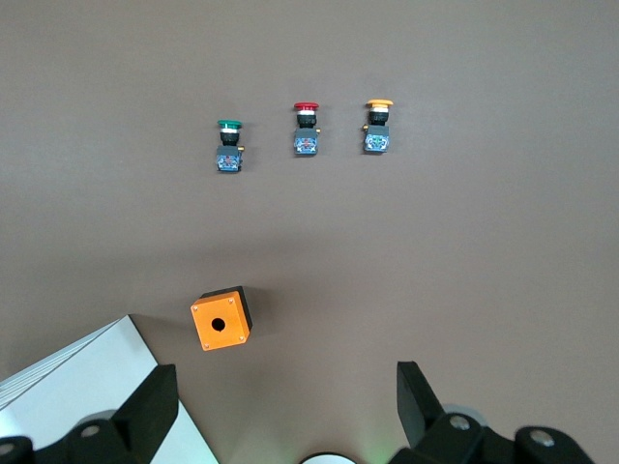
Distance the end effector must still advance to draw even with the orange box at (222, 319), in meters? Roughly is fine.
0.41 m along the approach axis.
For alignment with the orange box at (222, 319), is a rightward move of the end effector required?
No
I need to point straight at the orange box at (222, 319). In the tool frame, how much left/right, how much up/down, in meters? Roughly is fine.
Go 0.12 m left and 0.12 m down.
